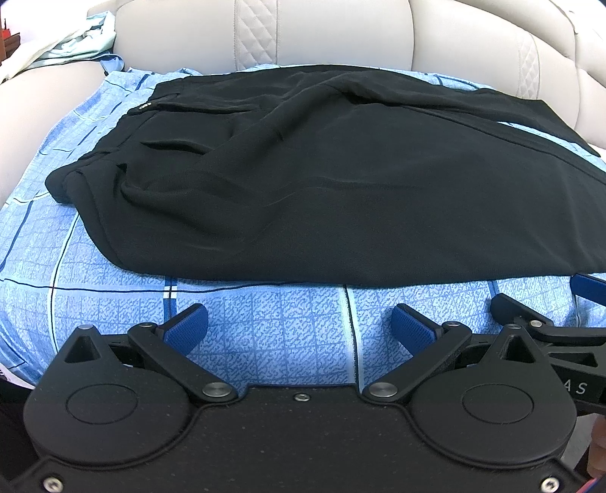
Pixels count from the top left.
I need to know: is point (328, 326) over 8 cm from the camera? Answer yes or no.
yes
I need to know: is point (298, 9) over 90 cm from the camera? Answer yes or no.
no
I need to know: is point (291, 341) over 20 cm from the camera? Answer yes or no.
no
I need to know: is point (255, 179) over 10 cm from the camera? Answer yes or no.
yes
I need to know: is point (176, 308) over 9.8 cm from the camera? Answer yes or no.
yes
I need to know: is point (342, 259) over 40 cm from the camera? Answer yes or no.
no
